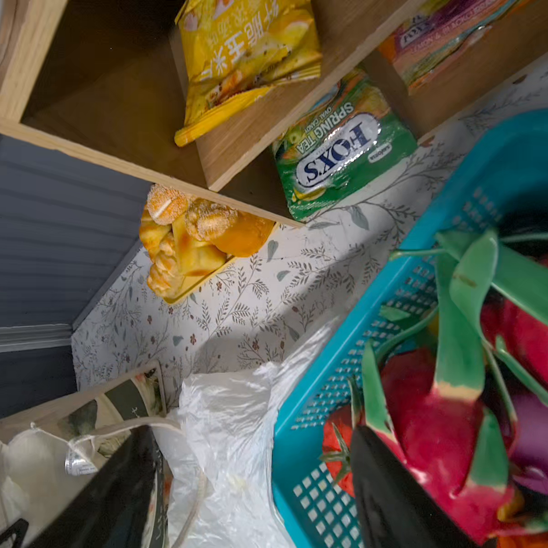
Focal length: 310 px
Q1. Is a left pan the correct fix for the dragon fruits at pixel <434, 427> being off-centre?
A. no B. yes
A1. A.

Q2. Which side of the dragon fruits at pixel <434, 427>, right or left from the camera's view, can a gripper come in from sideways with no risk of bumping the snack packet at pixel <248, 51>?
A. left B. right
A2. B.

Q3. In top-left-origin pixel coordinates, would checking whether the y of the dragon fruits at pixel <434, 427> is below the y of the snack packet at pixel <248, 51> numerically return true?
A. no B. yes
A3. A.

